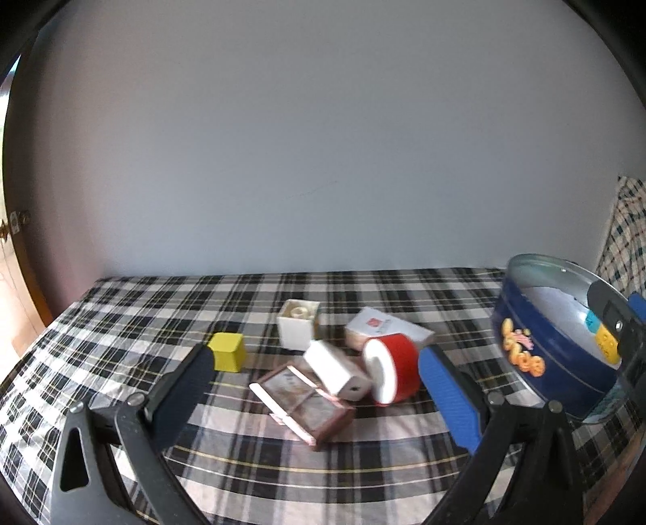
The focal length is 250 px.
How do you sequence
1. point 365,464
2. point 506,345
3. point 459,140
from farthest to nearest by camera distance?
1. point 459,140
2. point 506,345
3. point 365,464

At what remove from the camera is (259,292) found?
336 mm

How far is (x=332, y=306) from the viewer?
0.301m

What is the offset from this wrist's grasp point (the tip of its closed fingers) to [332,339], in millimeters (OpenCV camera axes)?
(18, 30, 117)

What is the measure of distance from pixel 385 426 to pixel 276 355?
0.401ft

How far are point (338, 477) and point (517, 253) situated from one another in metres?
0.484

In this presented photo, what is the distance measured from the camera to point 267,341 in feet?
0.814

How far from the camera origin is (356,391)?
17.0 centimetres

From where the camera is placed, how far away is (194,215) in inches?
13.86

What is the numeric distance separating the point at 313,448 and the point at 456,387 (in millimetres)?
118

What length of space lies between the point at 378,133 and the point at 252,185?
0.196m

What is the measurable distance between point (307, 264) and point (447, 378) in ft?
1.034

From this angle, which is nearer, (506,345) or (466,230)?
(506,345)

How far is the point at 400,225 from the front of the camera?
353 mm

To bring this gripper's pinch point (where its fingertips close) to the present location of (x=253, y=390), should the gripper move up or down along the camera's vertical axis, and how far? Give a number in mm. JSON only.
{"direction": "down", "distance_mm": 54}

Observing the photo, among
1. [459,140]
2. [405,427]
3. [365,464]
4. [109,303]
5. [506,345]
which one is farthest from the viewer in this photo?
[109,303]

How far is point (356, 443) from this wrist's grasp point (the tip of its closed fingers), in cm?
8.9

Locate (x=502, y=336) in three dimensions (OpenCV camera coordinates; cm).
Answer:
(19.9, 6.4, 20.3)

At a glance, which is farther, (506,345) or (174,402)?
(506,345)

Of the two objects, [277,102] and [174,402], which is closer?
[174,402]

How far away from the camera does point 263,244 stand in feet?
1.216

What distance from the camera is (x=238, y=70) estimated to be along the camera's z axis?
25.2cm

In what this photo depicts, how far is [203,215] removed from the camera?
353 mm

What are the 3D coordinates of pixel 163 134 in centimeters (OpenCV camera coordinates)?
(-24.4, -22.7, 29.3)

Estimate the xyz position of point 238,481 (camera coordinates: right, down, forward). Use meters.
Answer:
(-0.052, 0.136, 0.116)

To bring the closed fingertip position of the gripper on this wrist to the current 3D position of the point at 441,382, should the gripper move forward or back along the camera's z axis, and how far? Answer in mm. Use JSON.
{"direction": "back", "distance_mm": 48}

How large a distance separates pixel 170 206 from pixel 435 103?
442mm
